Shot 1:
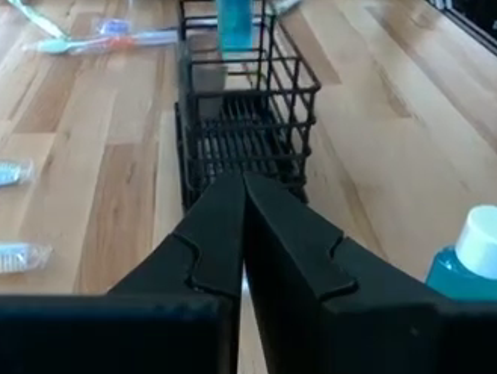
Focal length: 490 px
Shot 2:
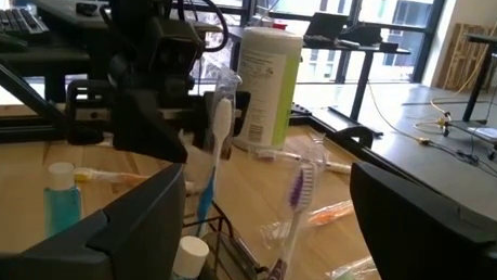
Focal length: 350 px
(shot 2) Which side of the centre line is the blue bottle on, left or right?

left

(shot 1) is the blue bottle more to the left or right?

right

